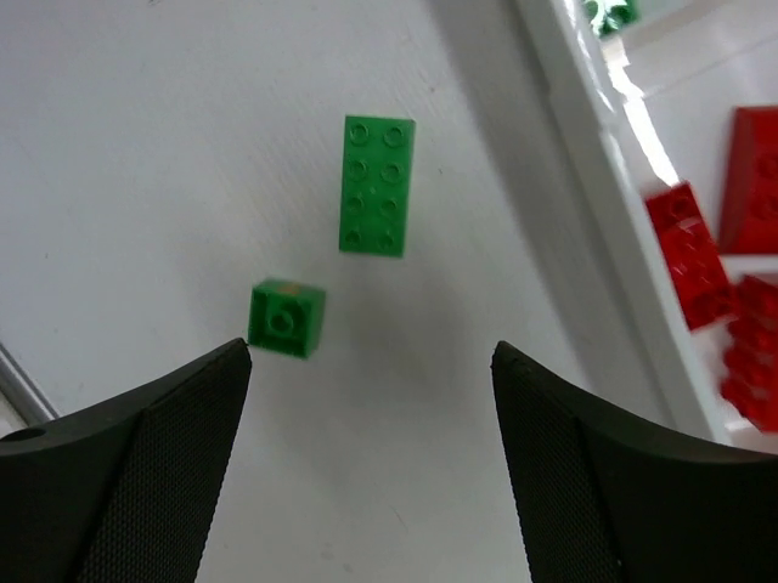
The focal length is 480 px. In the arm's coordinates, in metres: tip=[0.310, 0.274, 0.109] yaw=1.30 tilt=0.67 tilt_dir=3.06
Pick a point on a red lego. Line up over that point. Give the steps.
Red lego: pixel (749, 207)
Spot straight below the gripper: (404, 288)
Error right in the picture ≈ 0.142 m
Error up in the picture ≈ 0.045 m
Picture right, in the arm's axes = (cos(yaw), sin(yaw)) = (cos(1.30), sin(1.30)) = (0.267, 0.964)
Picture up, in the arm's axes = (-sin(yaw), cos(yaw)) = (-0.964, 0.267)
Move = error right × picture right + error up × picture up = 0.142 × (0.267, 0.964) + 0.045 × (-0.964, 0.267) = (-0.005, 0.149) m
New position = tip + move = (0.310, 0.274) + (-0.005, 0.149) = (0.305, 0.423) m
Distance to move = √((-0.005)² + 0.149²) = 0.149 m
Lined up to begin with (within 0.02 m)? 0.149 ≥ 0.02, so no
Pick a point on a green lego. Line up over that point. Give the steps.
Green lego: pixel (377, 142)
Spot straight below the gripper: (404, 288)
Error right in the picture ≈ -0.012 m
Error up in the picture ≈ 0.069 m
Picture right, in the arm's axes = (cos(yaw), sin(yaw)) = (cos(1.30), sin(1.30)) = (0.267, 0.964)
Picture up, in the arm's axes = (-sin(yaw), cos(yaw)) = (-0.964, 0.267)
Move = error right × picture right + error up × picture up = -0.012 × (0.267, 0.964) + 0.069 × (-0.964, 0.267) = (-0.070, 0.007) m
New position = tip + move = (0.310, 0.274) + (-0.070, 0.007) = (0.240, 0.281) m
Distance to move = √((-0.070)² + 0.007²) = 0.070 m
Lined up to begin with (within 0.02 m)? 0.070 ≥ 0.02, so no
